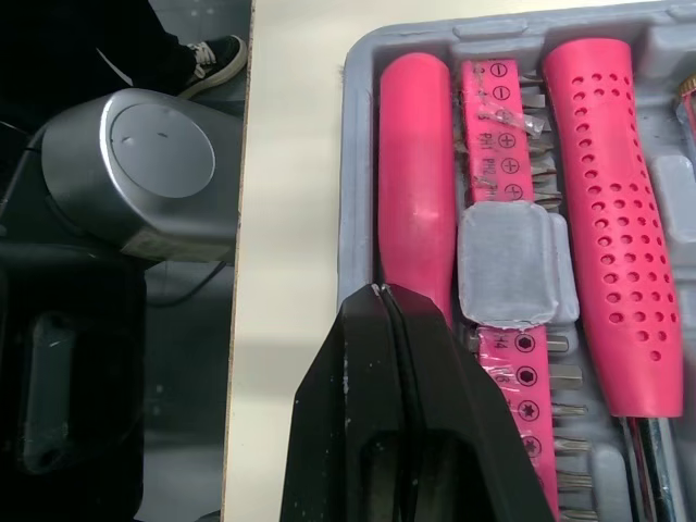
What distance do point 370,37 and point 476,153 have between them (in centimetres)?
4.9

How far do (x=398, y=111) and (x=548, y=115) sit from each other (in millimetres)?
45

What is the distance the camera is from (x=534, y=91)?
0.413ft

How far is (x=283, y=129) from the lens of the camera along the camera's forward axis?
144 millimetres

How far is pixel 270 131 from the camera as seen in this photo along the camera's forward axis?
14.5 centimetres

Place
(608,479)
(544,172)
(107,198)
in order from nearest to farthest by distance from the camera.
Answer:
1. (608,479)
2. (544,172)
3. (107,198)

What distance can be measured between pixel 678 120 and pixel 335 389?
12.6 centimetres

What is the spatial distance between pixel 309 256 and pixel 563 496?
9.0 centimetres

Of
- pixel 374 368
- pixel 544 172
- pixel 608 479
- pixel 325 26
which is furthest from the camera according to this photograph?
pixel 325 26

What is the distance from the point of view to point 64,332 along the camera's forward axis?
16.5 cm

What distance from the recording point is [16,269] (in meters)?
0.168

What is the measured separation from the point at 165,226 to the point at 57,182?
5.6 centimetres

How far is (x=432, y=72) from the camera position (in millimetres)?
120

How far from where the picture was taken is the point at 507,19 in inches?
4.81

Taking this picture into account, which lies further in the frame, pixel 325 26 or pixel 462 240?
pixel 325 26

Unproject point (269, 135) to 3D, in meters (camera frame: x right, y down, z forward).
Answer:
(-0.027, -0.044, 0.145)

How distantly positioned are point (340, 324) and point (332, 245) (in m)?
0.058

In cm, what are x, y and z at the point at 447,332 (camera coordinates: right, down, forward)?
(1.7, 1.2, 7.3)

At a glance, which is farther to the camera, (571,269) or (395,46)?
(395,46)

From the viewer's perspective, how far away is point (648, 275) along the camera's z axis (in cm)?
10.1

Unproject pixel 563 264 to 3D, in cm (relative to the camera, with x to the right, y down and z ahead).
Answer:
(5.5, 0.0, 10.7)

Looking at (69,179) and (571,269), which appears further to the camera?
(69,179)

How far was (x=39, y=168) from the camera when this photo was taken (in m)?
0.216
